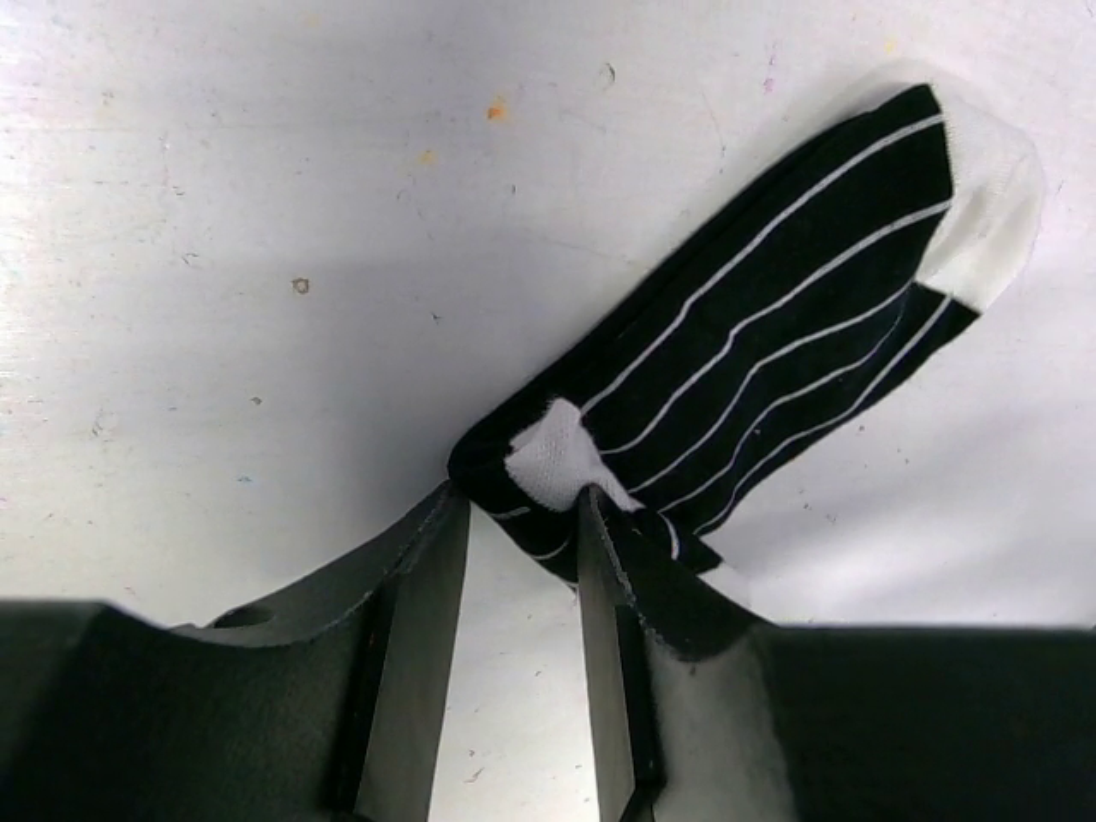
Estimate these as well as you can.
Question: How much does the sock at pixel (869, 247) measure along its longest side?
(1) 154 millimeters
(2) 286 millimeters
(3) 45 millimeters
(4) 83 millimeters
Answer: 1

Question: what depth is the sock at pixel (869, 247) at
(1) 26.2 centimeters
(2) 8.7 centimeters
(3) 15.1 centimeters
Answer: 3

